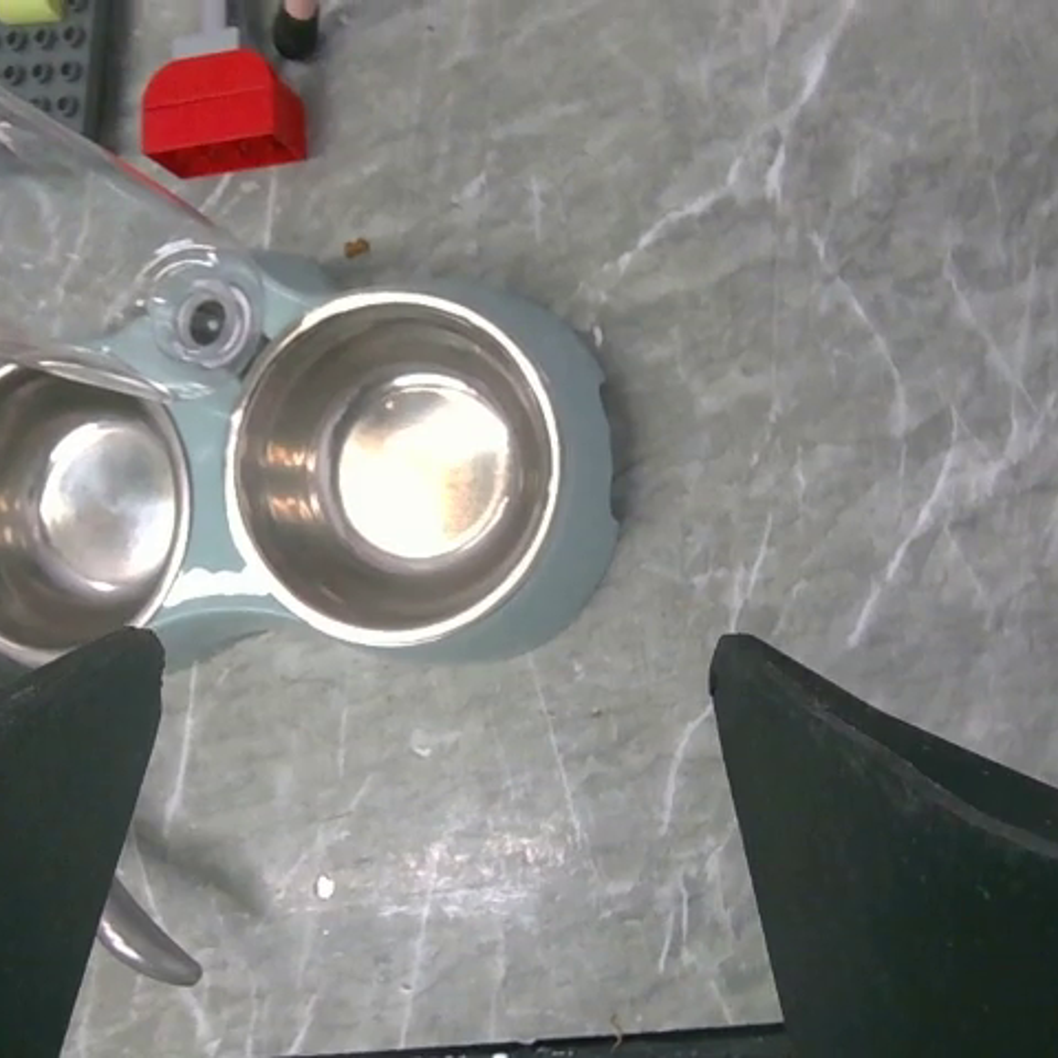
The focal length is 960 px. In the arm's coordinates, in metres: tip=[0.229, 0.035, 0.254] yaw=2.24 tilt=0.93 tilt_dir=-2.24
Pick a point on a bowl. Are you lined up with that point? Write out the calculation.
Bowl: at (393, 441)
Where the gripper would land if lowered straight down: (633, 585)
Gap right in the image ≈ -0.094 m
Gap up in the image ≈ 0.058 m
Image right, in the arm's axes = (cos(yaw), sin(yaw)) = (cos(2.24), sin(2.24)) = (-0.620, 0.784)
Image up, in the arm's axes = (-sin(yaw), cos(yaw)) = (-0.784, -0.620)
Move = gap right × image right + gap up × image up = -0.094 × (-0.620, 0.784) + 0.058 × (-0.784, -0.620) = (0.013, -0.110) m
Target = tip + move = (0.229, 0.035) + (0.013, -0.110) = (0.242, -0.075) m
Length of the move = √(0.013² + (-0.110)²) = 0.111 m
Lined up (within 0.02 m)? 0.111 ≥ 0.02, so no
